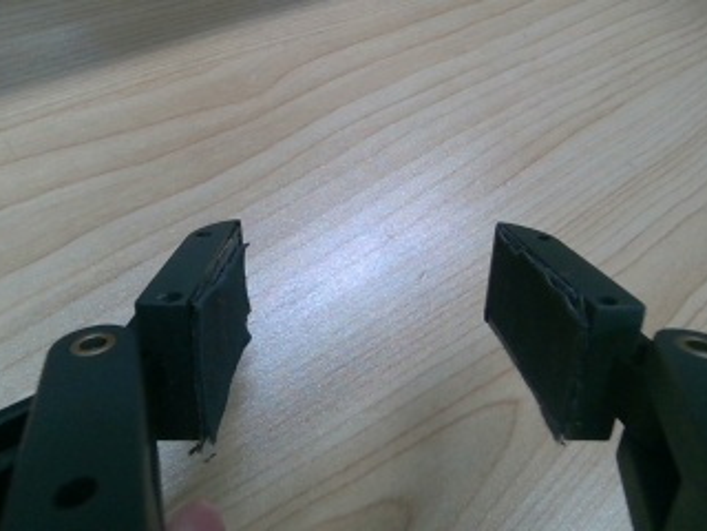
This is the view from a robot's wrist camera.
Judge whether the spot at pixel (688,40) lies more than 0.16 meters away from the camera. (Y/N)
Y
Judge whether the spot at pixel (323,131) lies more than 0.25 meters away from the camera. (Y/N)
N
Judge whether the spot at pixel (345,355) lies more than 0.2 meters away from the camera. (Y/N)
N
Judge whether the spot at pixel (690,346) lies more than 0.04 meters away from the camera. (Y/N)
Y
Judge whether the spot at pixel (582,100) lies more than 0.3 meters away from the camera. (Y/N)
N
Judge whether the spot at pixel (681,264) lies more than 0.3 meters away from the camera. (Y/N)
N
